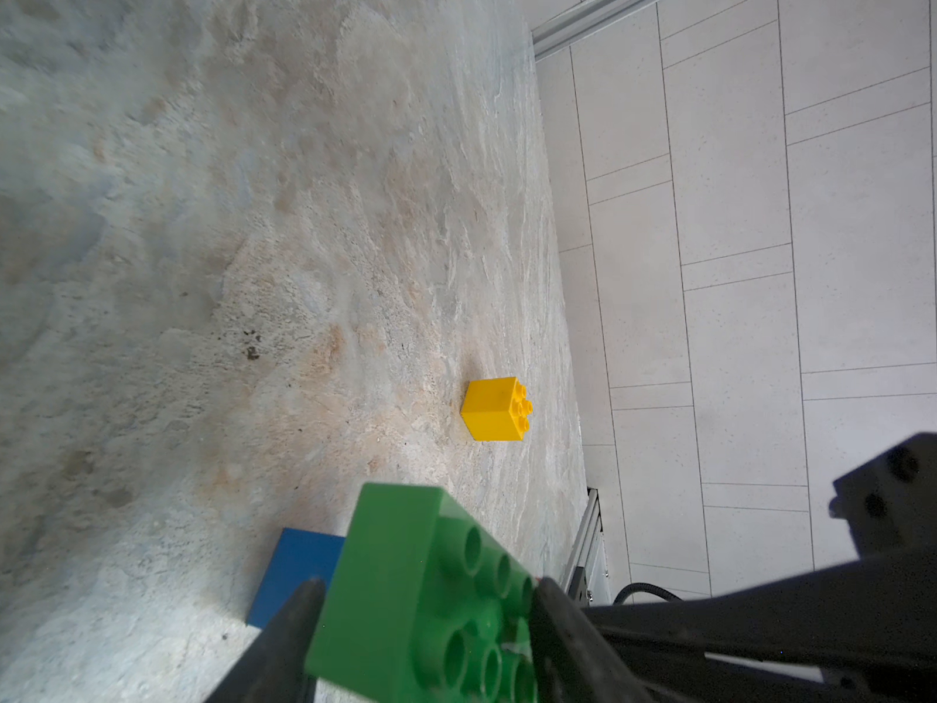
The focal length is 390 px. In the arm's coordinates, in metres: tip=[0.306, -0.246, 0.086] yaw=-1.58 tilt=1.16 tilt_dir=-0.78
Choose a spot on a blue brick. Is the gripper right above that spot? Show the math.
Blue brick: pixel (295, 566)
Where the gripper would land: (427, 591)
Offset right in the picture: about 0.012 m, after correcting for the viewing angle (in raw pixels, the point is left of the landing spot)
Offset up in the picture: about -0.003 m
Picture right, in the arm's axes = (cos(yaw), sin(yaw)) = (cos(-1.58), sin(-1.58)) = (-0.009, -1.000)
Picture up, in the arm's axes = (-sin(yaw), cos(yaw)) = (1.000, -0.009)
Move = offset right * picture right + offset up * picture up = 0.012 * (-0.009, -1.000) + (-0.003) * (1.000, -0.009) = (-0.003, -0.012) m
New position = tip + move = (0.306, -0.246) + (-0.003, -0.012) = (0.303, -0.258) m
Distance to move = sqrt((-0.003)^2 + (-0.012)^2) = 0.012 m
Lined up (within 0.02 m)? 0.012 < 0.02, so yes
